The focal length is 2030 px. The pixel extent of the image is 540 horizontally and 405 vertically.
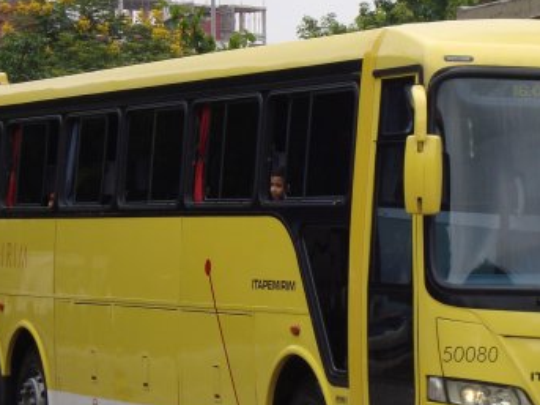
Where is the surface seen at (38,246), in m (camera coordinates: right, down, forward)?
(-2.08, 0.40, 18.37)

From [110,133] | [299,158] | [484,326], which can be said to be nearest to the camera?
[484,326]

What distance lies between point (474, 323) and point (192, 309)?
13.2 ft

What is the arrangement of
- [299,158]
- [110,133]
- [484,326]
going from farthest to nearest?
[110,133], [299,158], [484,326]

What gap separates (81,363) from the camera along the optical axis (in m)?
17.5

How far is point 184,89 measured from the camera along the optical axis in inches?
622

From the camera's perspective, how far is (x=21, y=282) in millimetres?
18710

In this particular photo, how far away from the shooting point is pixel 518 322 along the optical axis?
1166cm

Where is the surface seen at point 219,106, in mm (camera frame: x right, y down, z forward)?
(-375, -716, 15183)

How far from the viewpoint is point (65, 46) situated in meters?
44.1

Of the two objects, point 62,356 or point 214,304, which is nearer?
point 214,304

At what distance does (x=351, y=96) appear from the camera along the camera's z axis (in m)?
13.2

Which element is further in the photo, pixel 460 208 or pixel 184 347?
pixel 184 347

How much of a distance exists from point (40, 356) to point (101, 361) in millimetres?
1482

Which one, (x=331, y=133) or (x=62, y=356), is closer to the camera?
(x=331, y=133)

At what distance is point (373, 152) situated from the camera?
41.7 feet

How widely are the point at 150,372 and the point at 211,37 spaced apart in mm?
24615

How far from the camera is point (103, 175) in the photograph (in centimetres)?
1727

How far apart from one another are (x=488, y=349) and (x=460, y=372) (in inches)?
8.6

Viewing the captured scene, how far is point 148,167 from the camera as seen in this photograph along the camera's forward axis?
53.6 ft

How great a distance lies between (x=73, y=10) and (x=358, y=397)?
34.0 meters

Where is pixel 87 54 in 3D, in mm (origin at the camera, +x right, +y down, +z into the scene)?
(-3865, -3133, 43288)

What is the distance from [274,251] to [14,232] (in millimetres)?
5435
